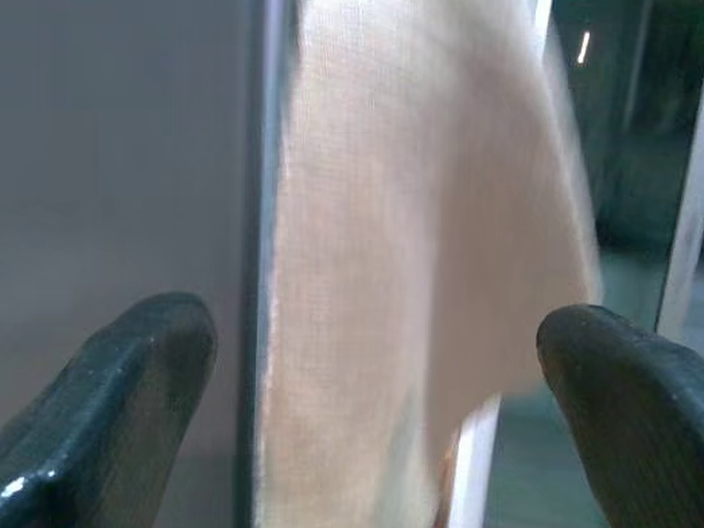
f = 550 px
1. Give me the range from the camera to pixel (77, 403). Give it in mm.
63 millimetres
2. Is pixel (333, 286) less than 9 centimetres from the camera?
no
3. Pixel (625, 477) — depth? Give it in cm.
7.6 centimetres
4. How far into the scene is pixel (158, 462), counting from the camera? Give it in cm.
7.8 centimetres
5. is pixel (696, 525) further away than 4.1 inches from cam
no
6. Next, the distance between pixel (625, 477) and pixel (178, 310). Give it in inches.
2.8 inches
